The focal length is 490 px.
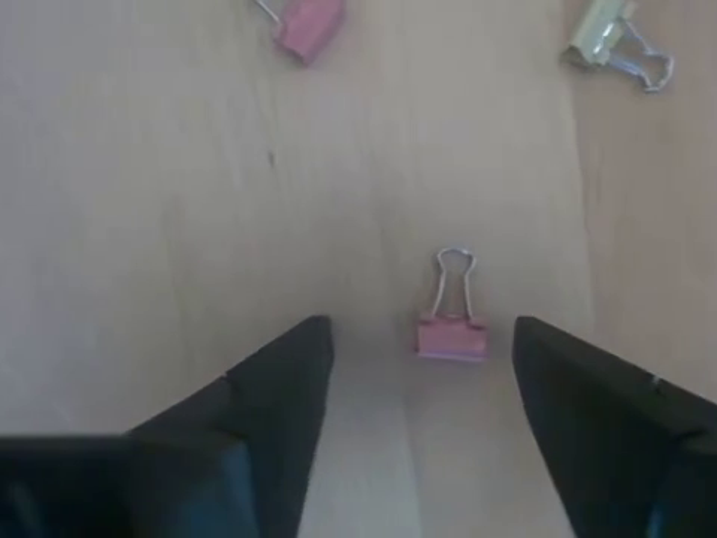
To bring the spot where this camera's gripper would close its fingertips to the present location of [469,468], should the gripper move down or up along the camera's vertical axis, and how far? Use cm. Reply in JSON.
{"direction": "down", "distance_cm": 2.7}

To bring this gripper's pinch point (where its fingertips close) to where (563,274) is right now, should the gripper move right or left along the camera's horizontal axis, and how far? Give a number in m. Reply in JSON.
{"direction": "right", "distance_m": 0.033}

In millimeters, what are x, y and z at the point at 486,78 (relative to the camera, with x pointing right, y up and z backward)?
(27, 41, -103)

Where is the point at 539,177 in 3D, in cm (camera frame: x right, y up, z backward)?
(4.0, 2.0, -10.6)

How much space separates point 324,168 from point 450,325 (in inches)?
1.71

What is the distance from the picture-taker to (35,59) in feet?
0.325

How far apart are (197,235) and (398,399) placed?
5.6 centimetres

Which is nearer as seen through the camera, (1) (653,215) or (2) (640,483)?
(2) (640,483)

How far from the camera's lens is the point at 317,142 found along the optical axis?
102mm

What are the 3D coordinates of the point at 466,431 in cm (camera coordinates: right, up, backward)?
(2.4, -3.6, -10.8)

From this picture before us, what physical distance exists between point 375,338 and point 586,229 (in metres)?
0.053

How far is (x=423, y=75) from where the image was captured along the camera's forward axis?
102mm

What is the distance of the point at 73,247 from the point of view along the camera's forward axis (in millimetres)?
101

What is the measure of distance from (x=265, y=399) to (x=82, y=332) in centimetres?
5.3

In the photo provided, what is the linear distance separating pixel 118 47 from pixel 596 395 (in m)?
0.111

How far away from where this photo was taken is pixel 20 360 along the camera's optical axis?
0.102m

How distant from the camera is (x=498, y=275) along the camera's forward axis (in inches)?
4.19

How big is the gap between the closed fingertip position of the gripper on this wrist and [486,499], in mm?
38

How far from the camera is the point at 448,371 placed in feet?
0.351

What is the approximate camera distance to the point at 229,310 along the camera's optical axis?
0.340ft

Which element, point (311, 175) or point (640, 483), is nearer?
point (640, 483)

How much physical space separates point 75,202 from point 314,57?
58 millimetres

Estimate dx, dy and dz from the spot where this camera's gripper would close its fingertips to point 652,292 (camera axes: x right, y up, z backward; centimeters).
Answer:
(5.5, 1.3, 0.0)

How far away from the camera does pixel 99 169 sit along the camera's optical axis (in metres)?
0.101

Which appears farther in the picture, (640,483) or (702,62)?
(702,62)
